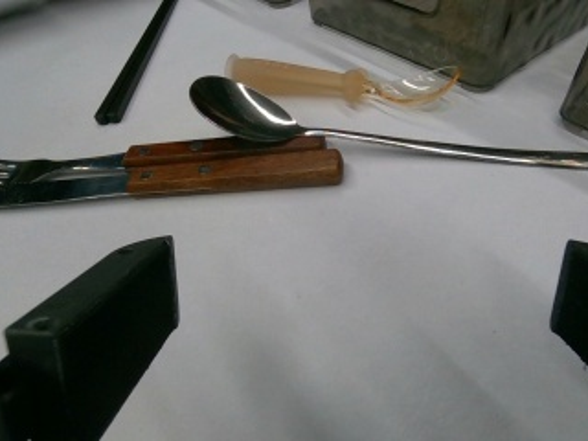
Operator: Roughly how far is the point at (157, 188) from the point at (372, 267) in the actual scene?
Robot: 4.0 inches
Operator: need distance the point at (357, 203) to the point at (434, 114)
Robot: 2.8 inches
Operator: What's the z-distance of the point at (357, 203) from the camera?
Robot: 6.6 inches
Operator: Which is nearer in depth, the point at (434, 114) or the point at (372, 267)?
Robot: The point at (372, 267)
